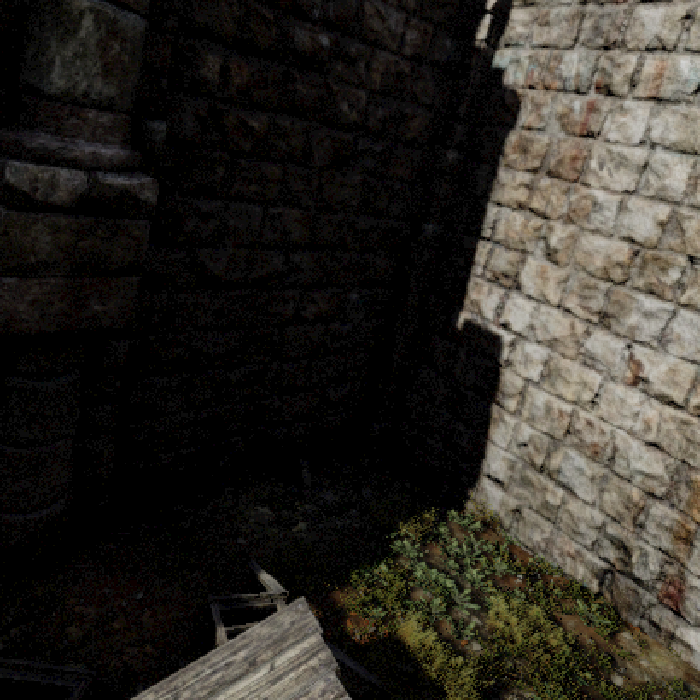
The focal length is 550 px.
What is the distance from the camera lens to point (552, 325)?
20.2 feet

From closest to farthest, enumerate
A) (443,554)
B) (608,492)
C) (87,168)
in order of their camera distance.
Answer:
(87,168) < (608,492) < (443,554)

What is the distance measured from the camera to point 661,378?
532cm

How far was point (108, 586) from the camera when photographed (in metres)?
5.20

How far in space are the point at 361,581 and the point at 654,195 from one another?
4837mm

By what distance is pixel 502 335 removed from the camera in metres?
6.68

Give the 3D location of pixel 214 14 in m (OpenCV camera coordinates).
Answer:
(-1.21, -3.02, 4.68)

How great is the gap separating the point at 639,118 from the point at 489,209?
1.99 m

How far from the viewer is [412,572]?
6.03 m

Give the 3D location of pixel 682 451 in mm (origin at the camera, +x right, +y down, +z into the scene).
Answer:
(3253, 961, 5253)

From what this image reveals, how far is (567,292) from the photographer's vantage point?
6.00 m

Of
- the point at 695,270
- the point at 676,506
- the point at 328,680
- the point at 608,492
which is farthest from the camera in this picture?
the point at 608,492

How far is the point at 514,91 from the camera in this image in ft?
20.7

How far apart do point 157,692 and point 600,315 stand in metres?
5.04

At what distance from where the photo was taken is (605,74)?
5482mm

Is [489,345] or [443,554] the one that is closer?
[443,554]

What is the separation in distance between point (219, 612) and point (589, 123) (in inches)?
231

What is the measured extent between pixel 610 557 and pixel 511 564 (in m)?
1.06

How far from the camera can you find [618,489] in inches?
228

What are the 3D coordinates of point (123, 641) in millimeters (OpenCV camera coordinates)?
(-1748, 2238, 4705)

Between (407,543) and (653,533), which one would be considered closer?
(653,533)

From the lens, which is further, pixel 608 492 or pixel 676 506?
pixel 608 492

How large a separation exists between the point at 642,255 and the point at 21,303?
553 centimetres
